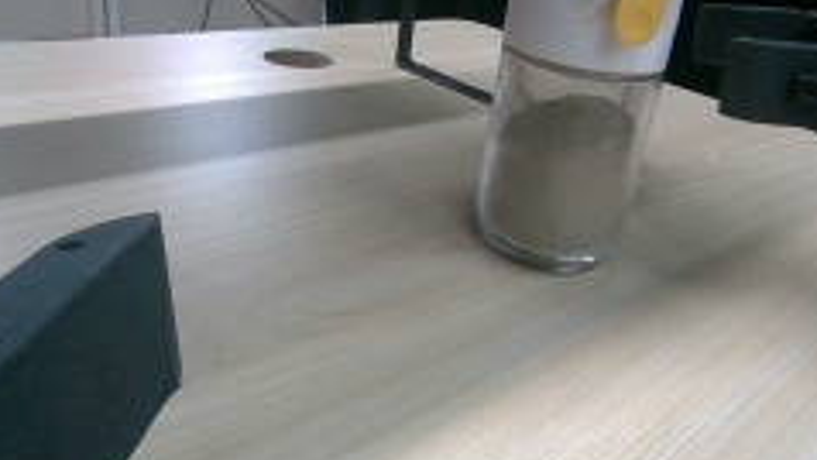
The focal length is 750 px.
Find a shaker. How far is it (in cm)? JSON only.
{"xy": [581, 84], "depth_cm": 28.6}
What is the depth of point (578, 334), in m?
0.277
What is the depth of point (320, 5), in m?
2.005
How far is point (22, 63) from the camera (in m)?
0.470
